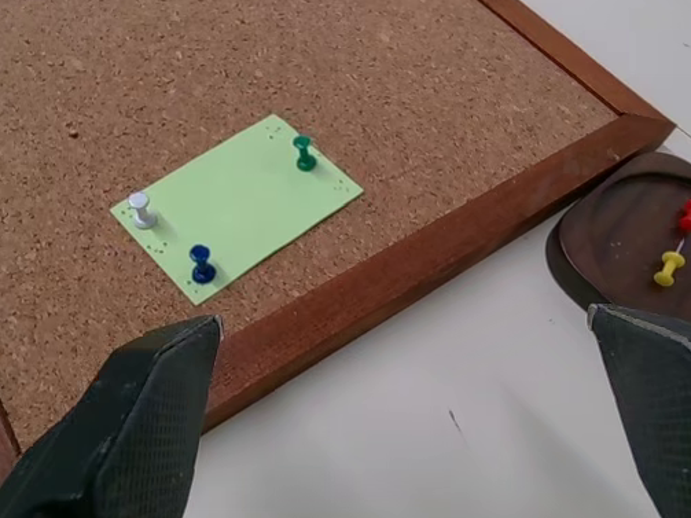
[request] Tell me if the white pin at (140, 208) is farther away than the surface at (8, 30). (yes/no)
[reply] no
